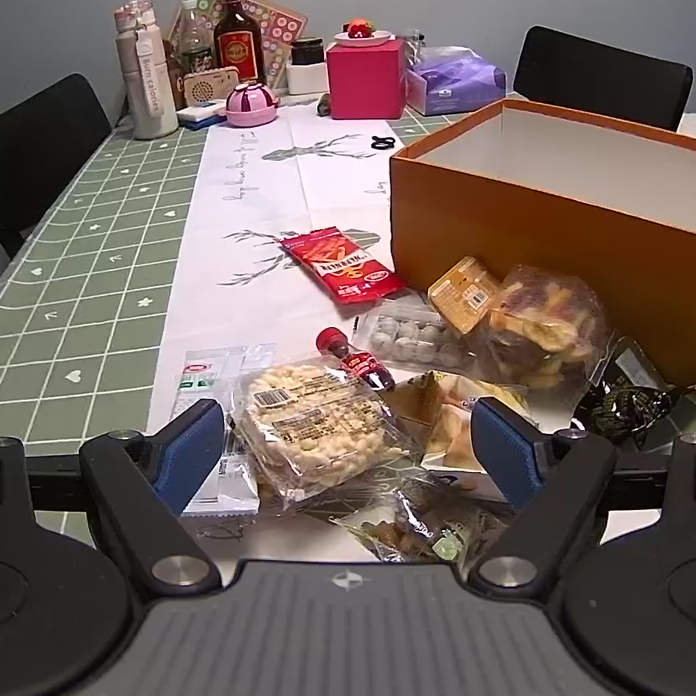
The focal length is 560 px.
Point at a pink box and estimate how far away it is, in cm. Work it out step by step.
Pixel: (366, 78)
Edges: (329, 84), (405, 78)
Size in pixels = √((405 − 329)² + (84 − 78)²) = 76 px
True size ≈ 12.3 cm
Depth = focal length × true size ÷ size in pixels = 560 × 12.3 ÷ 76 = 90.6 cm
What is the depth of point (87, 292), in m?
0.506
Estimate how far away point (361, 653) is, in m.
0.048
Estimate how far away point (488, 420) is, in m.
0.129
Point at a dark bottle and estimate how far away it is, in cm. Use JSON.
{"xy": [237, 35], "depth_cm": 103.7}
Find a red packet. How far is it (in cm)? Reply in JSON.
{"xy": [353, 278], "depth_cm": 47.1}
